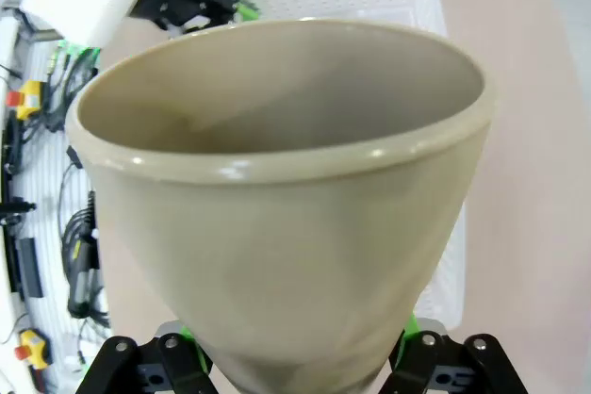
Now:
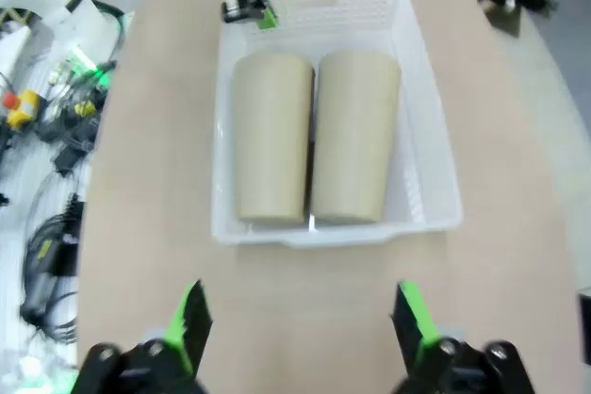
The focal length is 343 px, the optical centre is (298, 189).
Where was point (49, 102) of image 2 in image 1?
[54, 87]
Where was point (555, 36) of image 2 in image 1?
out of view
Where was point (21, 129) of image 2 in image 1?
[33, 121]
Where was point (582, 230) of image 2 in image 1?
out of view
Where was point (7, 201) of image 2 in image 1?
[33, 206]
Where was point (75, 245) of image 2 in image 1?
hidden
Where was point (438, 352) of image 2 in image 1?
on the gripper
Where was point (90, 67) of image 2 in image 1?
[85, 45]
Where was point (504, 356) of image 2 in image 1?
on the gripper
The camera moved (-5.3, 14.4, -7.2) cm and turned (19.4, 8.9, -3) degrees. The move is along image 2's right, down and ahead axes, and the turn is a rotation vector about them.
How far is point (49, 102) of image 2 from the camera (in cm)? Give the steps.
In image 1: (54, 87)
Lens distortion: too large to triangulate
Estimated depth ≈ 60.9 cm
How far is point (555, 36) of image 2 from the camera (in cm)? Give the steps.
In image 1: out of view, so can't triangulate
Estimated depth ≈ 142.9 cm
